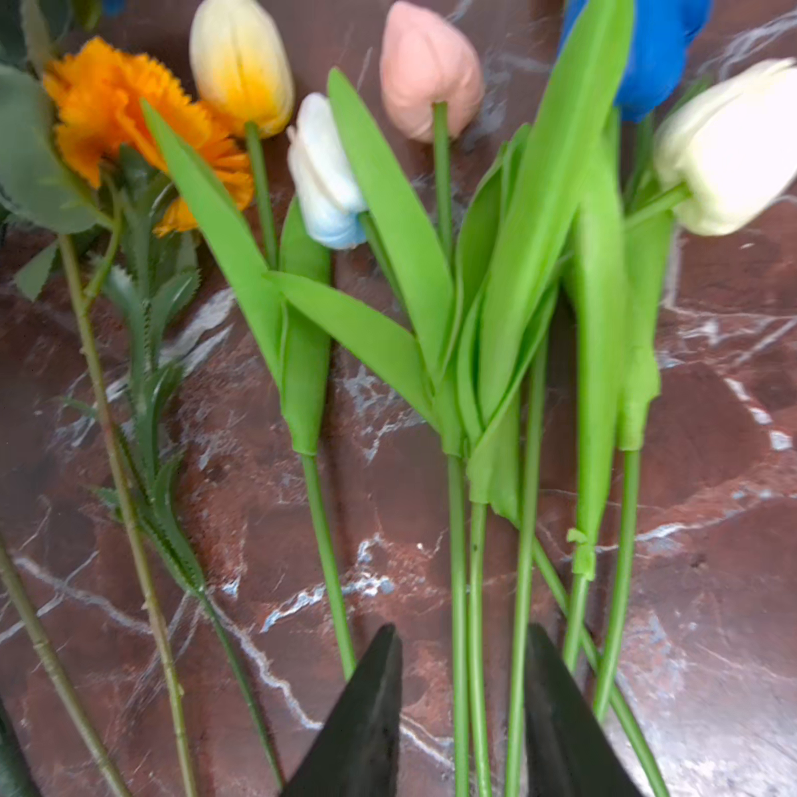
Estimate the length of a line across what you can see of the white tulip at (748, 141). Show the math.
Physical size: about 3.4 cm
Opposite edges: (708, 88), (785, 188)
Apparent size = sqrt((785 - 708)^2 + (188 - 88)^2) = 126 px
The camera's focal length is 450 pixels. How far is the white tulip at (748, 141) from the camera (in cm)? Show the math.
Distance from the camera = focal length * physical size / apparent size = 450 * 3.4 / 126 = 12.1 cm
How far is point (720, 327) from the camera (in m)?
0.154
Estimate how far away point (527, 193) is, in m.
0.114
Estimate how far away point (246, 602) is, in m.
0.174
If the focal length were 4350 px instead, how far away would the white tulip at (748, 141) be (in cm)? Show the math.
Distance from the camera = focal length * physical size / apparent size = 4350 * 3.4 / 126 = 117.4 cm
